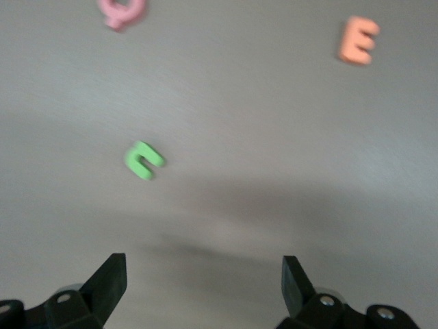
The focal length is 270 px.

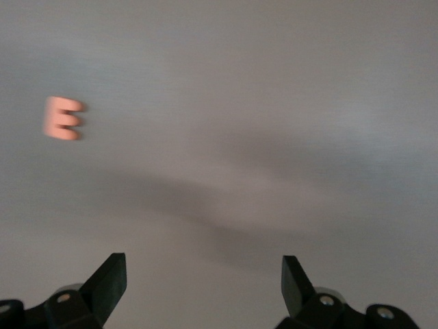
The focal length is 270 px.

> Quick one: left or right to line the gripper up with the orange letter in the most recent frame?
left
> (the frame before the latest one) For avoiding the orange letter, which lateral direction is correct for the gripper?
left
